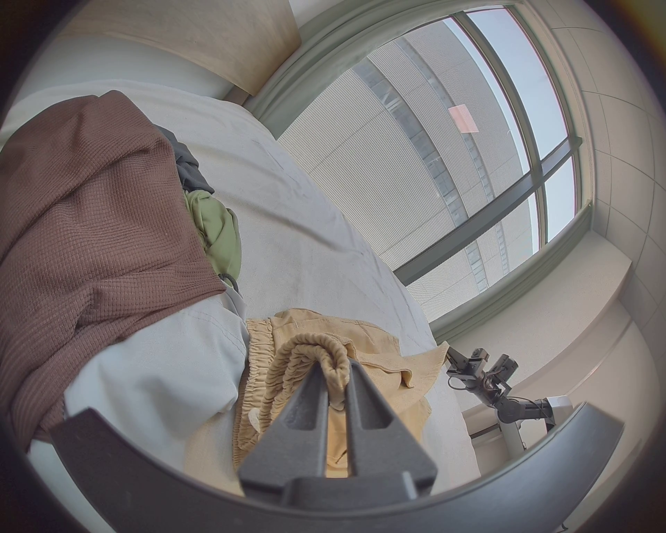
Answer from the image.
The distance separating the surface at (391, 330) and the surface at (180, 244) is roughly 55.5 cm.
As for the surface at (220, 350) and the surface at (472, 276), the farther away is the surface at (472, 276).
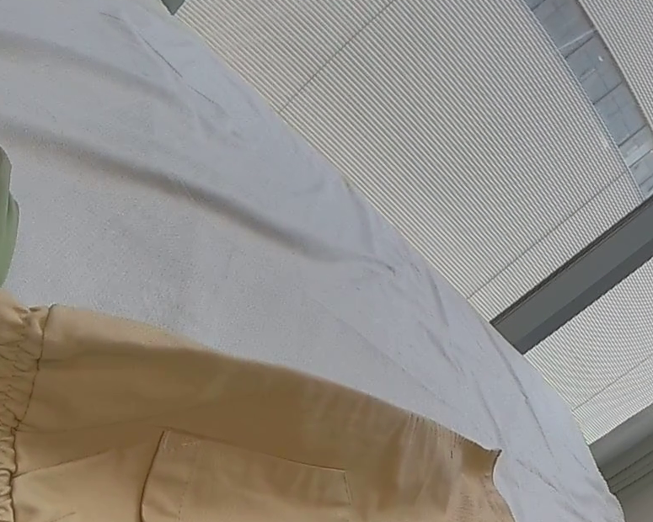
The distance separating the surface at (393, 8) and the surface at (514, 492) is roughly 111.2 cm.
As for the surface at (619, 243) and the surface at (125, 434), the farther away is the surface at (619, 243).
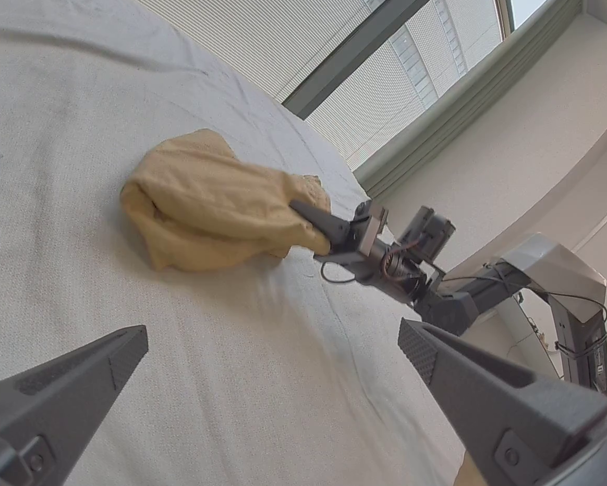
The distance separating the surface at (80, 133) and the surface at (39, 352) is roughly 22.7 cm.
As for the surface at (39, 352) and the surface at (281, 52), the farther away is the surface at (281, 52).
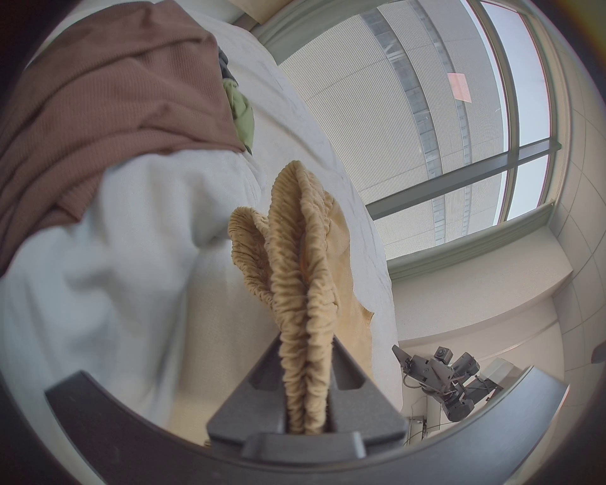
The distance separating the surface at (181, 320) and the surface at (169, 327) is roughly 1.6 cm.
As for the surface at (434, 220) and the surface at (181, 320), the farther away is the surface at (434, 220).
